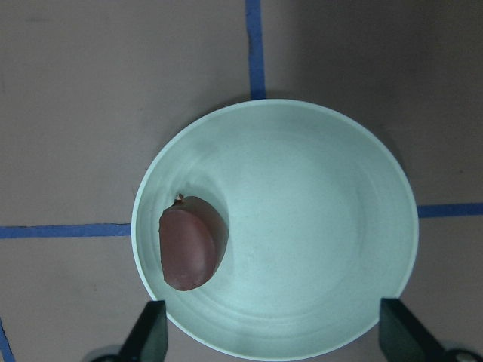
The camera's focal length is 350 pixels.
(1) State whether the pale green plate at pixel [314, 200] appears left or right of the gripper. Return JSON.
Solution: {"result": "right"}
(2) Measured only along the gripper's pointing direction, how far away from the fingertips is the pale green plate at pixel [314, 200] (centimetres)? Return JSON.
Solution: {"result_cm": 10}
